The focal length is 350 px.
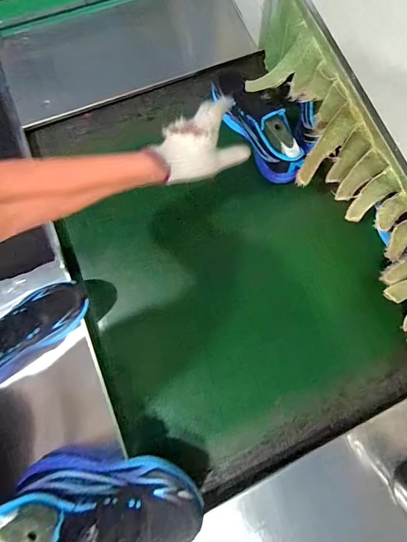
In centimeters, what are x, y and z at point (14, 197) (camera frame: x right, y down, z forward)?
(-20.1, -8.7, 40.2)

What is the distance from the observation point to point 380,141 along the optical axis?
0.466m

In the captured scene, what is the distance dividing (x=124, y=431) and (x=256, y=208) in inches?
18.36

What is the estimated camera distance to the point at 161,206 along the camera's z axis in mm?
718

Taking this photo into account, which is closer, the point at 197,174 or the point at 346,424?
the point at 197,174

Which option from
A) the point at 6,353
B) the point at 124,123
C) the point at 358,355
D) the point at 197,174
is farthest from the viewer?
the point at 124,123

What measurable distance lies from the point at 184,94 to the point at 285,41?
0.262 m

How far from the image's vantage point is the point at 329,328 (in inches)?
27.39

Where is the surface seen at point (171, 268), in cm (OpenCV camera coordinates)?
(-5.8, -1.6, 73.2)

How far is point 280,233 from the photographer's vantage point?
71.2 centimetres

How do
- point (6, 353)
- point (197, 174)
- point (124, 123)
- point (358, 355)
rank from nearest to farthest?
1. point (197, 174)
2. point (6, 353)
3. point (358, 355)
4. point (124, 123)

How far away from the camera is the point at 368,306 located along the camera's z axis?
68.8cm

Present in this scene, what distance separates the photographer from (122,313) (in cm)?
72.1

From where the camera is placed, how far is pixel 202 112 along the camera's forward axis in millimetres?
541

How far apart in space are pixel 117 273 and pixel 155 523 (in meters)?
0.394

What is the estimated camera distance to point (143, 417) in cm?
68.9

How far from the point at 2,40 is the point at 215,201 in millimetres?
591

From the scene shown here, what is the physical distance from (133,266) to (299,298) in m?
0.340

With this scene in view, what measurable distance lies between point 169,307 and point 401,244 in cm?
44.5

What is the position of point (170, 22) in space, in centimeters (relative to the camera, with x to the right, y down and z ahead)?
(-8.0, -60.1, 75.7)

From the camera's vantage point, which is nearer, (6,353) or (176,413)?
(6,353)

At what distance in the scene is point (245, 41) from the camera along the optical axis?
0.726 meters
